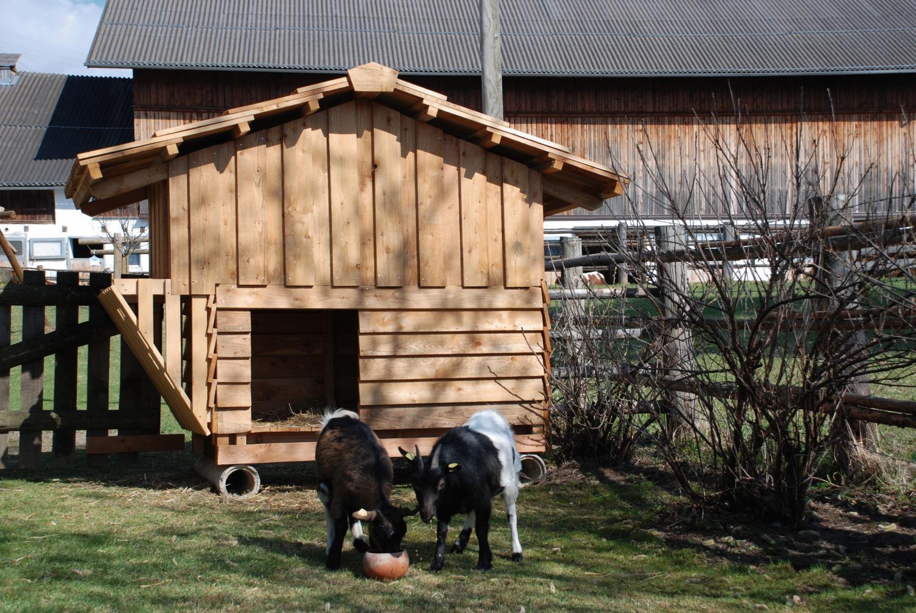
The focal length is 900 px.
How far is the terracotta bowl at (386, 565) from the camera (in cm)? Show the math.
Edge pixels: (362, 567), (409, 565)
Actual size ≈ 30.6 cm
Apparent size = √((409 - 362)² + (567 - 565)²) = 47 px
Distance = focal length × actual size / apparent size = 900 × 30.6 / 47 = 586.0 cm
